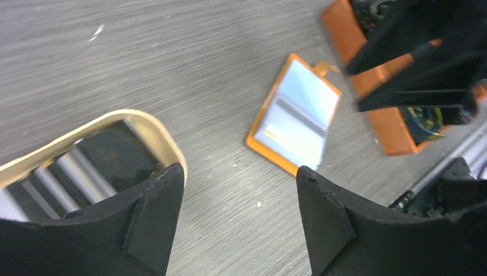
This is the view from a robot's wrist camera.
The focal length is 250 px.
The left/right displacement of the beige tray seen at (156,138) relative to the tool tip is 8.4 cm to the left.
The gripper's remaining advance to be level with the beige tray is 7.8 cm.
